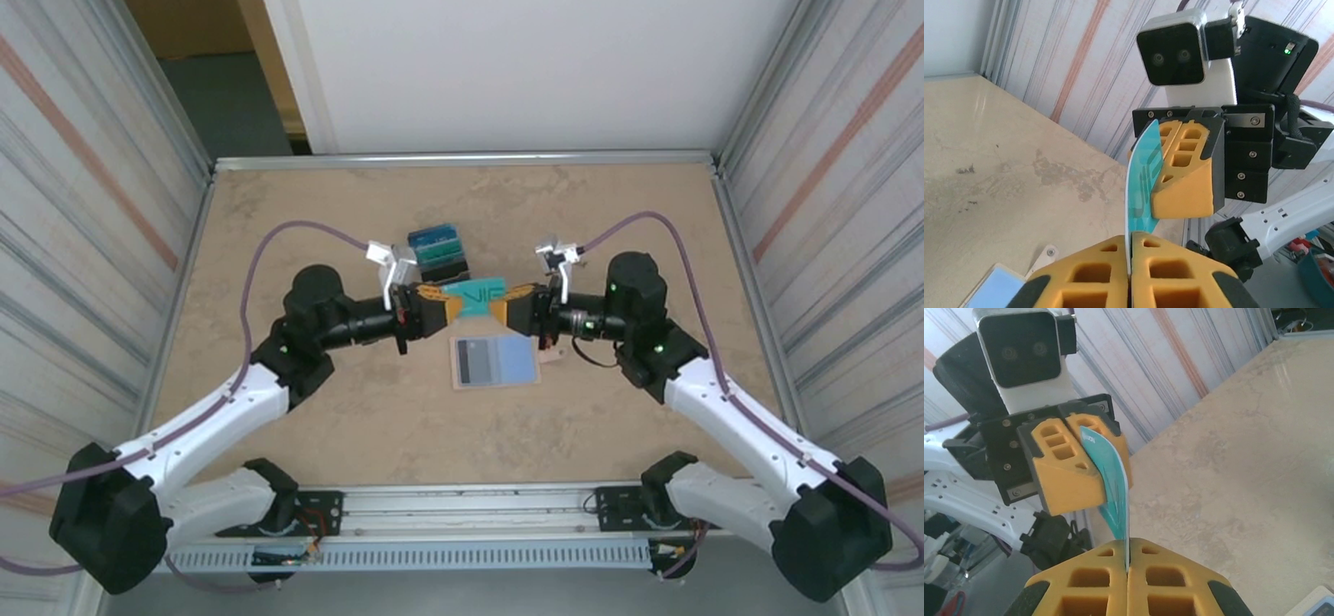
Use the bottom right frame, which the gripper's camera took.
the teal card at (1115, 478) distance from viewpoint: 11cm
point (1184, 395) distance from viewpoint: 78cm
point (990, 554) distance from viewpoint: 87cm
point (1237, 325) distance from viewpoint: 72cm
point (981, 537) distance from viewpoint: 99cm
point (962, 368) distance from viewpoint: 20cm
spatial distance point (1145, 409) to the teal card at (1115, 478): 68cm
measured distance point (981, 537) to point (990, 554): 16cm
